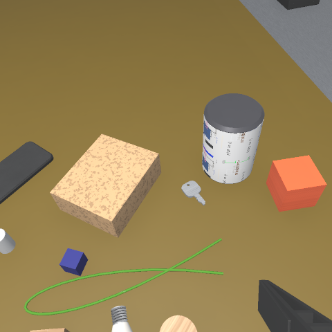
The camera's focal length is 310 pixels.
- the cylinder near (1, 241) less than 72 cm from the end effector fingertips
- yes
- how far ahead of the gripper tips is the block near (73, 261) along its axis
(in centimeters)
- 23.6 cm
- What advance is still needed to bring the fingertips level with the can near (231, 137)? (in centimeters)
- 25.2 cm
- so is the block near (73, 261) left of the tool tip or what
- yes
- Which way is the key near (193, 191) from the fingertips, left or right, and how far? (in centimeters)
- right by 7.1 cm
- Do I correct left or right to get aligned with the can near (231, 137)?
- right
